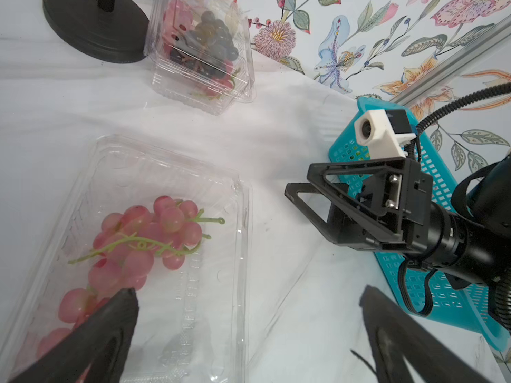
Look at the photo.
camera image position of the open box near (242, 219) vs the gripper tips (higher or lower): Higher.
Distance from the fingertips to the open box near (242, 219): 0.180 m.
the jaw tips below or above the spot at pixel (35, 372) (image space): Above.
